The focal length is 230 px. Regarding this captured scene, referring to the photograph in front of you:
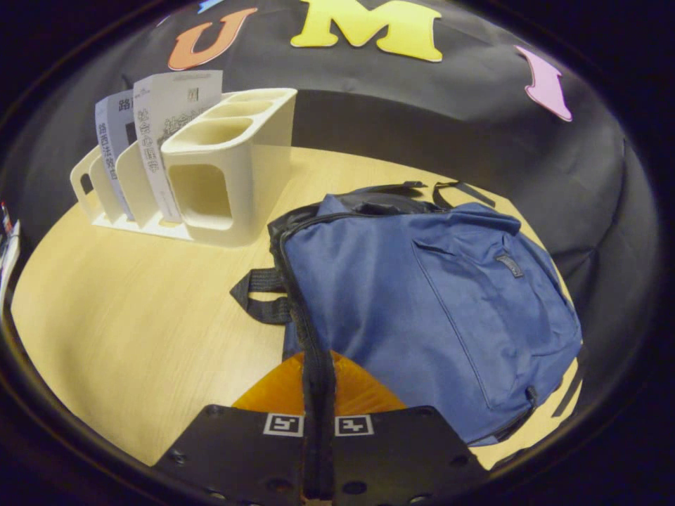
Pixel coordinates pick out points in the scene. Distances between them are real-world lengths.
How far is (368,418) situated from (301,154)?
654mm

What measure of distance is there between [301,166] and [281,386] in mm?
551

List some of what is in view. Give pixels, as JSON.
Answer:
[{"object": "blue schoolbag", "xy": [433, 309]}]

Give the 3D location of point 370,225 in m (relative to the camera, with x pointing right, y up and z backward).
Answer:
(0.039, 0.037, -0.271)

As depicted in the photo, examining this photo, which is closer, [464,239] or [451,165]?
[464,239]

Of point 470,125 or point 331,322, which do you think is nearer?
point 331,322

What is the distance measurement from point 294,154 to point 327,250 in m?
0.47

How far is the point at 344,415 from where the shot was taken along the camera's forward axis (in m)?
0.07

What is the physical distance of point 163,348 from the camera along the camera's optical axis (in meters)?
0.20

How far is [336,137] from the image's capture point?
57.3cm

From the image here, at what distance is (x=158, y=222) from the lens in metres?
0.34

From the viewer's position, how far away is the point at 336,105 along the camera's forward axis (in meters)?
0.49

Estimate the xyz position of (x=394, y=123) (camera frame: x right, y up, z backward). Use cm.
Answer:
(15.2, 38.1, -49.9)

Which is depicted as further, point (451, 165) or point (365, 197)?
point (451, 165)

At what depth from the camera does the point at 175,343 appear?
21.0 cm

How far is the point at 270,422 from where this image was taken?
58mm

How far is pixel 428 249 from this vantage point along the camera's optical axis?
0.28 meters

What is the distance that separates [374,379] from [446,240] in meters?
0.26
